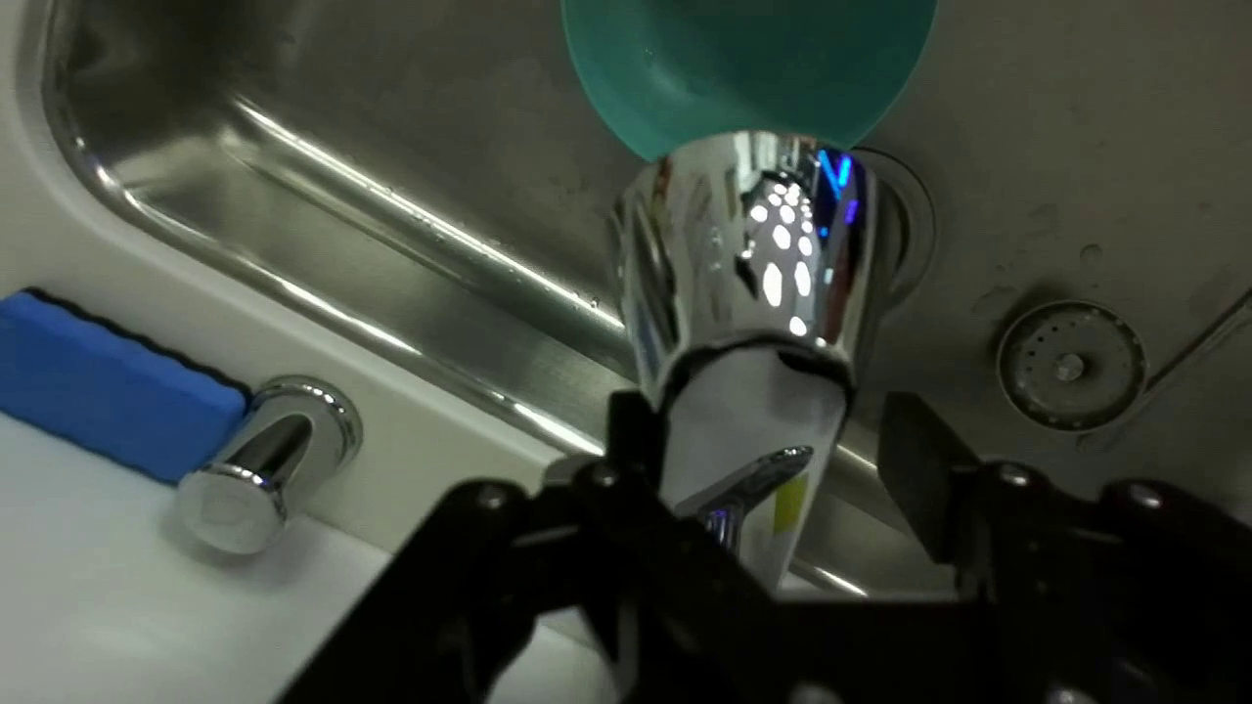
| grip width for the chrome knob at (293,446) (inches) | 1.6 |
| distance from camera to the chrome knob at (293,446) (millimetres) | 315 |
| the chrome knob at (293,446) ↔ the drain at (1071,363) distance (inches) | 17.1 |
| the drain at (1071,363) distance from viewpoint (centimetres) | 43.8 |
